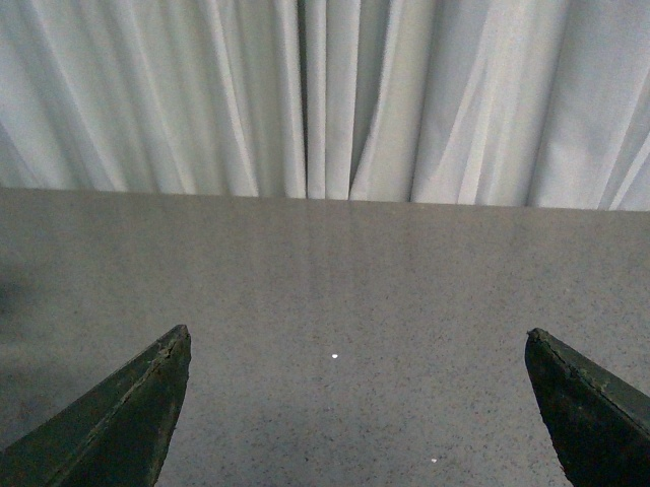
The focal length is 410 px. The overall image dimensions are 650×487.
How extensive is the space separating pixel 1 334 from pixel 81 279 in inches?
4.15

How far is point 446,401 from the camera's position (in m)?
0.345

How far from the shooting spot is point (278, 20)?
535 millimetres

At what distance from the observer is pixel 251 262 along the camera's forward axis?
0.539 m

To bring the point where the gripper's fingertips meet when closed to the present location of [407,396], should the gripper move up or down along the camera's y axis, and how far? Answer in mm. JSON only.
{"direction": "down", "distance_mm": 106}

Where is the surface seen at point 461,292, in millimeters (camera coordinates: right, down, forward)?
(159, 52, 471)

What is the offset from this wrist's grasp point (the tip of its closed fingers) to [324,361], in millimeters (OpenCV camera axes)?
(-9, 86, 287)

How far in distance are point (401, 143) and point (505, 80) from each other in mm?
164

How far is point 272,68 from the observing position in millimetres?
599

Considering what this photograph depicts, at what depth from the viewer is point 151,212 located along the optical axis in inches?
26.57

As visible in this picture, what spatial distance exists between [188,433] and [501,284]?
371 millimetres

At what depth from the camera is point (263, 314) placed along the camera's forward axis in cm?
44.8

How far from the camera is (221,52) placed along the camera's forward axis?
57.8 centimetres

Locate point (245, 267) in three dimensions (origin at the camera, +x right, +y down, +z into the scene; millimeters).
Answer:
(-104, 25, 528)

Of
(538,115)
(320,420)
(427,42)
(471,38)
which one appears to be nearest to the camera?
(320,420)

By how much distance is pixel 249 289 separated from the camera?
487mm

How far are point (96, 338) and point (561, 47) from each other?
2.168ft

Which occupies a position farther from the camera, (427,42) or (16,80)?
(16,80)

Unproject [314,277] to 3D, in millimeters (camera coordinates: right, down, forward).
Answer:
(-14, 36, 506)

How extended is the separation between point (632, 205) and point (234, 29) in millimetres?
648

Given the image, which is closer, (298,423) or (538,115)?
(298,423)

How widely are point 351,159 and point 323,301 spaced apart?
11.06 inches

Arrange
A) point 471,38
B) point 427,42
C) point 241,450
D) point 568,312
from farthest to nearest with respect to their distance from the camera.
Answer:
point 427,42 → point 471,38 → point 568,312 → point 241,450

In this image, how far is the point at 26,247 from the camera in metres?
0.587

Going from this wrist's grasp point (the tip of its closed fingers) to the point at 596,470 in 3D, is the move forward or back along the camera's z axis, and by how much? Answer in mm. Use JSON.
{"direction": "back", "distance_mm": 24}

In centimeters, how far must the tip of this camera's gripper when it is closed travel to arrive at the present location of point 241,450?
26.1

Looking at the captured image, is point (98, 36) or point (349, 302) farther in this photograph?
point (98, 36)
